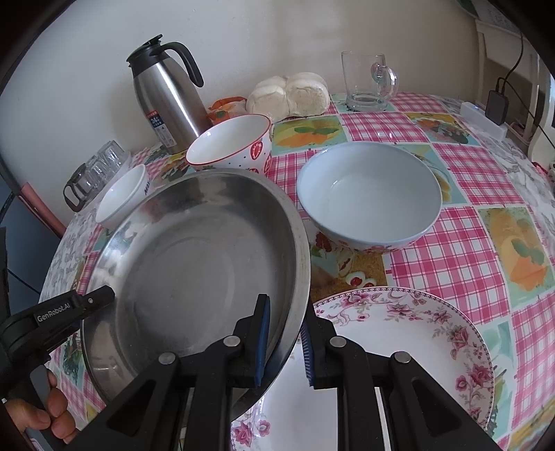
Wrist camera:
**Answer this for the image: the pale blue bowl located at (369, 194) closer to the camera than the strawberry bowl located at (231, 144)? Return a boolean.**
true

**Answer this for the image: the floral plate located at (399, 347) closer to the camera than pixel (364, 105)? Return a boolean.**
true

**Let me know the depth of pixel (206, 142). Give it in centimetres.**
26.1 cm

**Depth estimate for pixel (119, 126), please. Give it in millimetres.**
472 mm

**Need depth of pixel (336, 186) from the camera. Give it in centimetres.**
18.2 cm

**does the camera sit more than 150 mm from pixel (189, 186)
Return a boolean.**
true

